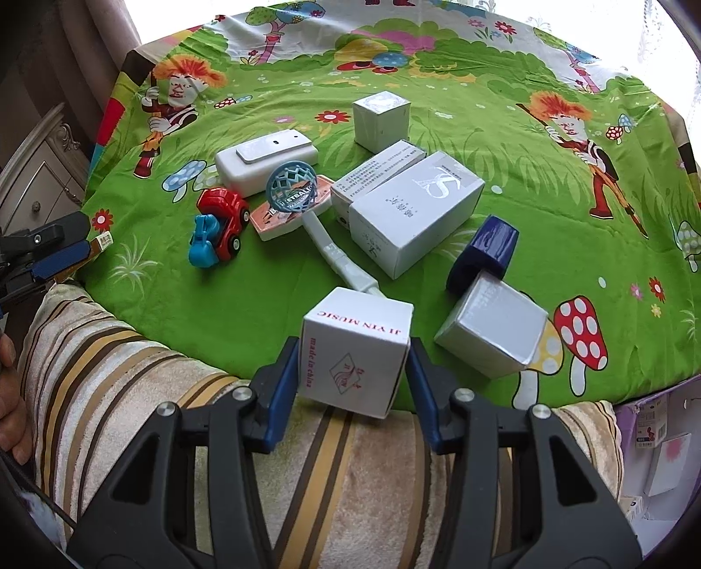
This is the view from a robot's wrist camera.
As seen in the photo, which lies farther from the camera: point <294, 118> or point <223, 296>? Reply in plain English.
That's point <294, 118>.
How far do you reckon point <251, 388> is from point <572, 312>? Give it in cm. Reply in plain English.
Around 20.1 cm.
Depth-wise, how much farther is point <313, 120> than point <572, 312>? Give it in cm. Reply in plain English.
Roughly 11.9 cm.
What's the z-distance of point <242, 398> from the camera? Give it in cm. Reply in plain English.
I'd say 7.3 cm.
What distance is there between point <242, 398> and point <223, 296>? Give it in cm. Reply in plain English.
Around 11.2 cm.
